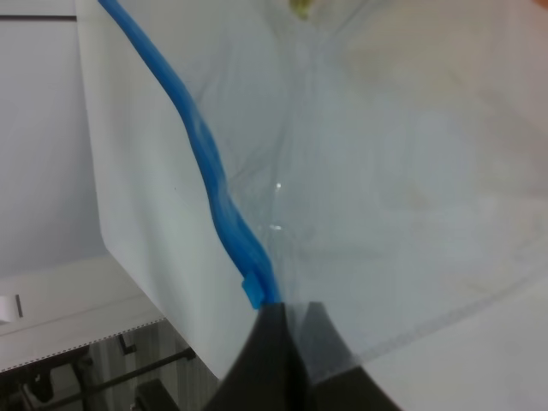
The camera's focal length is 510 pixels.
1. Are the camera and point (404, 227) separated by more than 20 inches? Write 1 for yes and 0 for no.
0
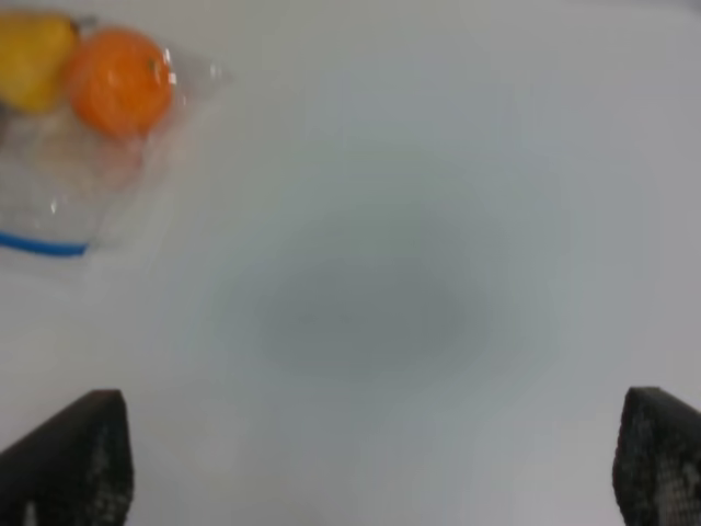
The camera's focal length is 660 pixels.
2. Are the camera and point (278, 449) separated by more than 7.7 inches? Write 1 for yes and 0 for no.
1
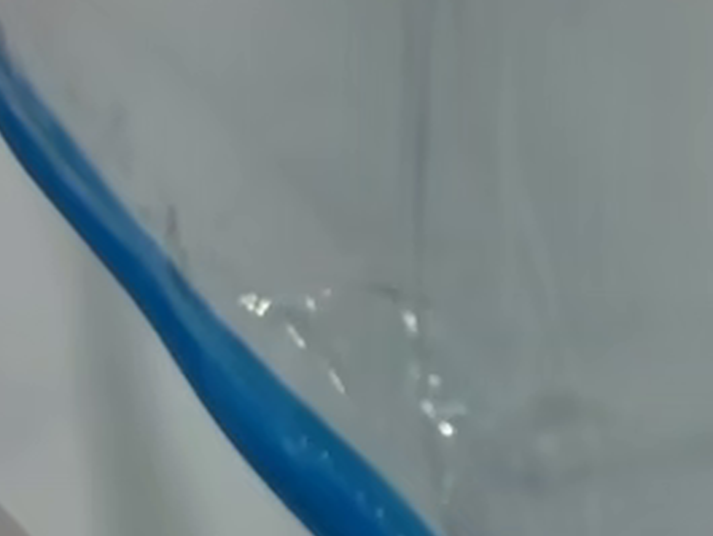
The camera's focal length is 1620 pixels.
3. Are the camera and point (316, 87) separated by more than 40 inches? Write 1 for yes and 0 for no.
0
